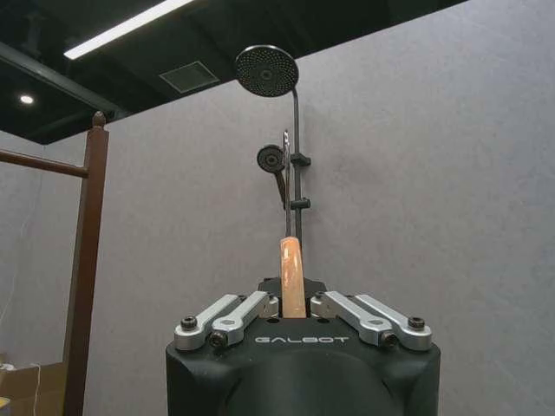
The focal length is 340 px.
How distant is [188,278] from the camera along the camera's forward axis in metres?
1.618

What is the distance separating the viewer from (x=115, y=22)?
3.416 meters

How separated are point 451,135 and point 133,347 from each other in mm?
1710

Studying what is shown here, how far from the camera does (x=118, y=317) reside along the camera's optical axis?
5.841 ft

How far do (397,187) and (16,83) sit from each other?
219.00 inches

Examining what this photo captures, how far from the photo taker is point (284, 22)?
3.926 metres

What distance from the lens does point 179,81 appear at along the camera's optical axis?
4475 mm

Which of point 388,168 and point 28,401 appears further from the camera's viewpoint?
point 28,401

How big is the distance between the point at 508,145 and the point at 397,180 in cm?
36.4

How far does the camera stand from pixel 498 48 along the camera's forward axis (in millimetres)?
1184

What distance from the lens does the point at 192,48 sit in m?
3.960

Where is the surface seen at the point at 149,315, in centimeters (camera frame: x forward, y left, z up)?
(168.4, 61.6, -52.5)

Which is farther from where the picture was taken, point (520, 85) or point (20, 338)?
point (20, 338)

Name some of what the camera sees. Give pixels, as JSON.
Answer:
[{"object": "wooden hanger", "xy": [294, 276]}]

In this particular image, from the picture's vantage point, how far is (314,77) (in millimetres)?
1524

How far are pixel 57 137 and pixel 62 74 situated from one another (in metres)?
1.768

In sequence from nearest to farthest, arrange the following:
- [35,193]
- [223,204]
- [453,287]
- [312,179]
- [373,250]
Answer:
[453,287] → [373,250] → [312,179] → [223,204] → [35,193]

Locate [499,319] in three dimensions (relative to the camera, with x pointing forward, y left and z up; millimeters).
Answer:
(1026, -693, -335)
